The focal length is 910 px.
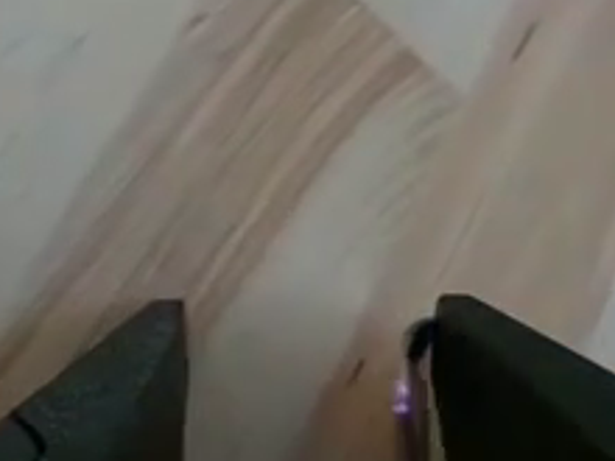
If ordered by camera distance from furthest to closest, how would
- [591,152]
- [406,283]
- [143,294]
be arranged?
[591,152] → [406,283] → [143,294]

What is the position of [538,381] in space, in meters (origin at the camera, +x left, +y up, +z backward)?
(-0.020, -0.013, -0.083)

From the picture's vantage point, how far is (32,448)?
0.222ft

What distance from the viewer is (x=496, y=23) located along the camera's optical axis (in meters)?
0.13

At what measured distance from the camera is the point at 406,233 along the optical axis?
12.5 cm

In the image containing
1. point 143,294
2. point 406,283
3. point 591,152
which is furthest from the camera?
point 591,152

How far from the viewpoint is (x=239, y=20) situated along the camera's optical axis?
0.359ft

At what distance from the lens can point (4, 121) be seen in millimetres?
93

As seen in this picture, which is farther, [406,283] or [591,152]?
[591,152]

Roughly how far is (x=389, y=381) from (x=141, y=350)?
4.6 centimetres

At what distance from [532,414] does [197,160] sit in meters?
0.05

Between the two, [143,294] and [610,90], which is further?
[610,90]

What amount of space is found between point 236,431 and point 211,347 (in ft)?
0.04

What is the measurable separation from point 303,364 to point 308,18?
0.04m

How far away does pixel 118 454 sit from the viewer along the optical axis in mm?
69

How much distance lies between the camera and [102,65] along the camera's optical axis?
0.327 ft

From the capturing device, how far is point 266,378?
11.3 cm

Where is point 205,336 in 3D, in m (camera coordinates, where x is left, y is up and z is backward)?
(0.012, -0.012, -0.108)

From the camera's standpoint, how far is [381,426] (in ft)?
0.40

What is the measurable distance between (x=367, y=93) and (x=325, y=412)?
0.137ft

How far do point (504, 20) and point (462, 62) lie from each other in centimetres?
1.1

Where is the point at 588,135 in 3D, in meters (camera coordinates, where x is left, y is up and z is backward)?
(-0.044, 0.015, -0.145)
